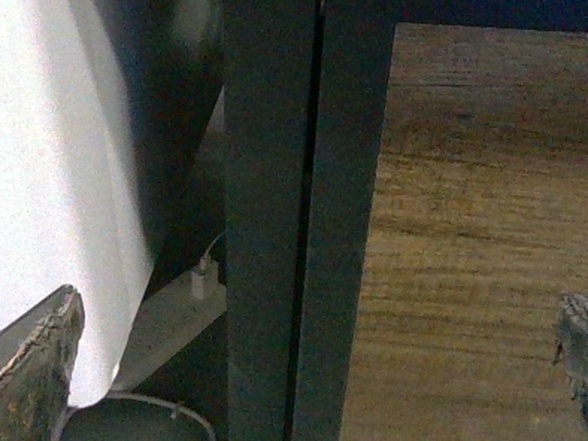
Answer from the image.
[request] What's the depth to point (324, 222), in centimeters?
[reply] 25.6 centimeters
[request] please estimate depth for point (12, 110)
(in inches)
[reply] 8.0 inches
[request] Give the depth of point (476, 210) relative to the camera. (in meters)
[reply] 0.271 meters
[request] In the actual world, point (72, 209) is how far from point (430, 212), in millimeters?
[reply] 155 millimeters
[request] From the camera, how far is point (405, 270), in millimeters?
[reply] 294 millimeters
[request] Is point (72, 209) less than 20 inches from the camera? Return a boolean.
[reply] true
